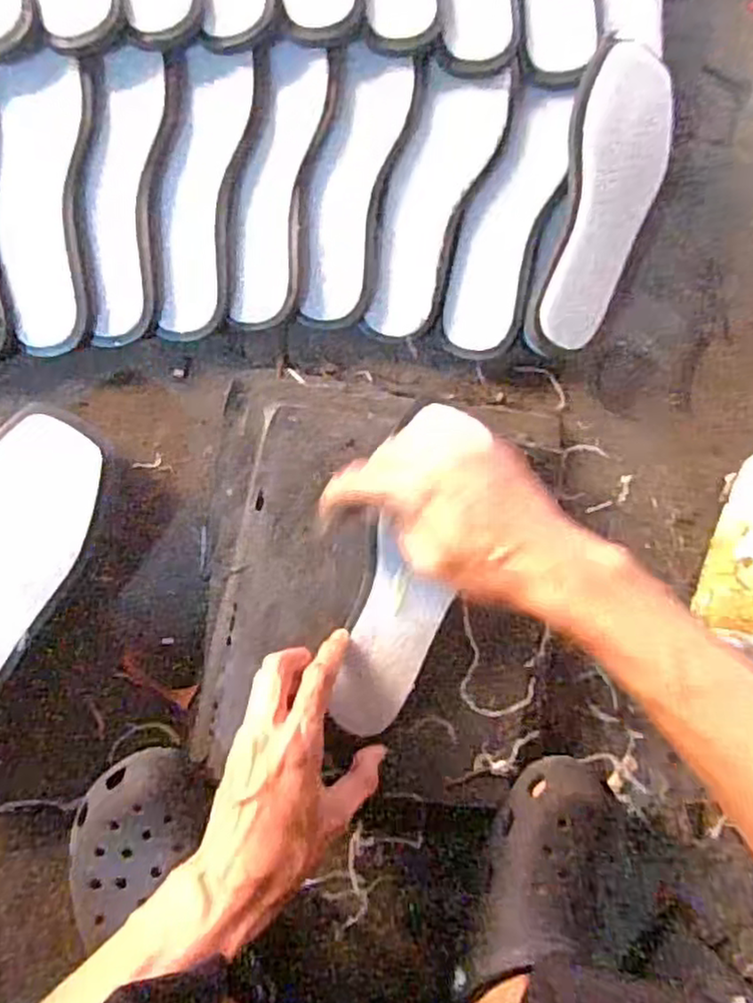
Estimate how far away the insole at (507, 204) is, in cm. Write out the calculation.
Opposite edges: (550, 88), (463, 357)
Real size ≈ 23.2 cm
Size in pixels = sqrt((550 - 463)^2 + (357 - 88)^2) = 283 px
Focal length ≈ 690 px
Depth = focal length * real size / size in pixels = 690 * 23.2 / 283 = 56.6 cm
